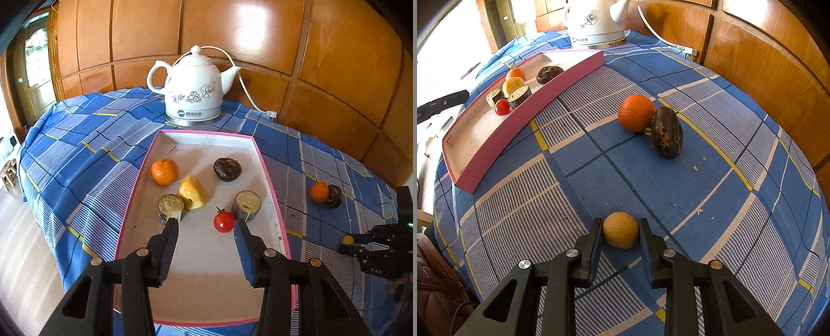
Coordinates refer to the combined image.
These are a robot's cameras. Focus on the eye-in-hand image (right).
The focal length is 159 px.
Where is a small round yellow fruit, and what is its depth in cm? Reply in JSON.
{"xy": [621, 230], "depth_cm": 10.4}
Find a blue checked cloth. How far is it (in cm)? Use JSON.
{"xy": [597, 160], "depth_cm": 14.8}
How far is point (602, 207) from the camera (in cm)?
12.9
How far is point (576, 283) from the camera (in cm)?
6.4
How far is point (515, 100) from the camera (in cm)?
15.5
